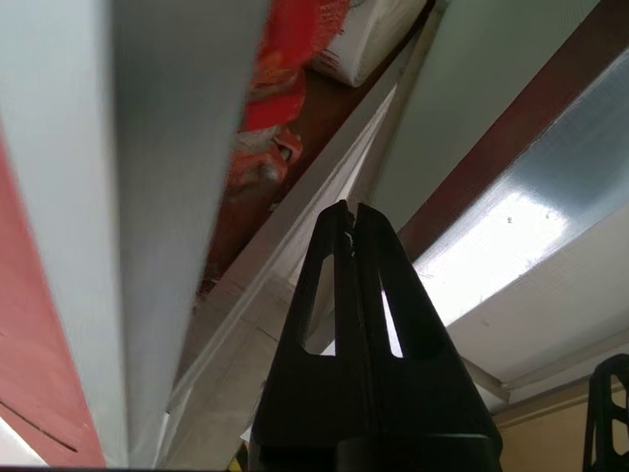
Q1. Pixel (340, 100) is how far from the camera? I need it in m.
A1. 0.494 m

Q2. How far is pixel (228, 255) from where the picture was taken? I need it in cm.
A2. 37.9 cm

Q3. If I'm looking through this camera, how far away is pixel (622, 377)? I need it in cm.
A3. 48.3 cm

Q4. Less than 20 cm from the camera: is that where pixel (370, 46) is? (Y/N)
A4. N

